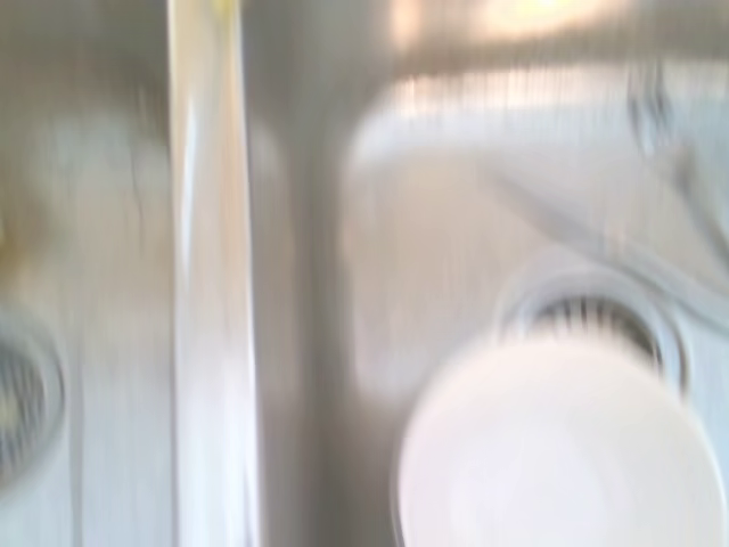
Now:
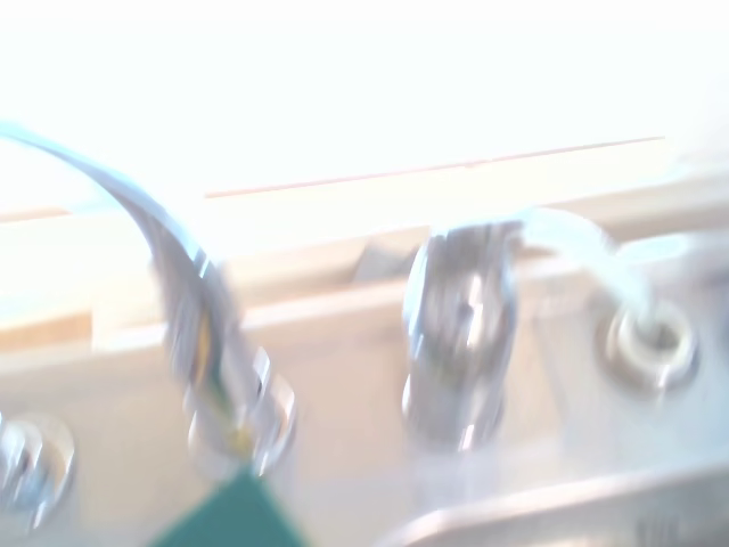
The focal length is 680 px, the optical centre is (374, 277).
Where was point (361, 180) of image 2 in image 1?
out of view
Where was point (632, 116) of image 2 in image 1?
out of view
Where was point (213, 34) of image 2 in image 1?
out of view
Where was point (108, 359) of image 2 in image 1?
out of view
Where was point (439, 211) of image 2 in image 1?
out of view
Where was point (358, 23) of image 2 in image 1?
out of view
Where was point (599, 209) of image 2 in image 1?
out of view
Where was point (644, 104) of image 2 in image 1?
out of view
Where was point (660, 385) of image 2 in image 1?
out of view
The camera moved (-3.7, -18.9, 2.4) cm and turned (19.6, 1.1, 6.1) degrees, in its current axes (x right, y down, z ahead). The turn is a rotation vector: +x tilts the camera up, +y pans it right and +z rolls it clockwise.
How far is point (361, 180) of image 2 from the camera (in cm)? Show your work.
Match in image 1: out of view, so can't triangulate
Depth by eye: about 48.4 cm
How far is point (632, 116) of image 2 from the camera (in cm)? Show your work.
Match in image 1: out of view, so can't triangulate
Depth by eye: about 48.4 cm
